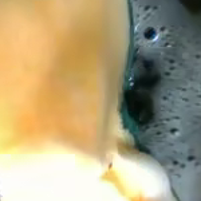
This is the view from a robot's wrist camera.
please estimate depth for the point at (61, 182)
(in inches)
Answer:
3.8
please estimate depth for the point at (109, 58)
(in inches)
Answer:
3.8
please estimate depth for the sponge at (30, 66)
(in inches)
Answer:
3.6
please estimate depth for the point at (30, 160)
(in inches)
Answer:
3.7
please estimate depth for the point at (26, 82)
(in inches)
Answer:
3.6
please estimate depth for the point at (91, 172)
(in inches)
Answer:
3.8
